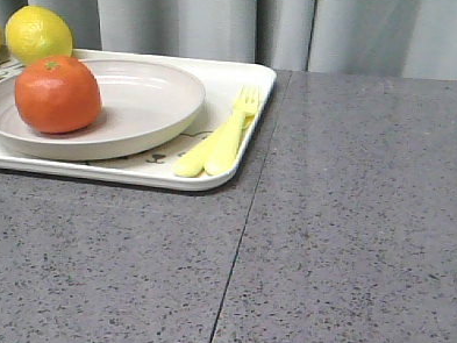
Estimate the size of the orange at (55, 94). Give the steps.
Physical span ≈ 6.7 cm
Opposite edges: (15, 94), (99, 94)
Span in the image = 99 - 15 = 84 px
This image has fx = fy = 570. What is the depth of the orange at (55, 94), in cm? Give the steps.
Distance from the camera = focal length × physical span / span in the image = 570 × 6.7 / 84 = 45.5 cm
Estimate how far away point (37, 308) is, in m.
0.330
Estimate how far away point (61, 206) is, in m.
0.421
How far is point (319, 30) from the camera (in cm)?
64.5
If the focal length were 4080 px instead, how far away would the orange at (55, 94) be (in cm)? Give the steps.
Distance from the camera = focal length × physical span / span in the image = 4080 × 6.7 / 84 = 325.4 cm
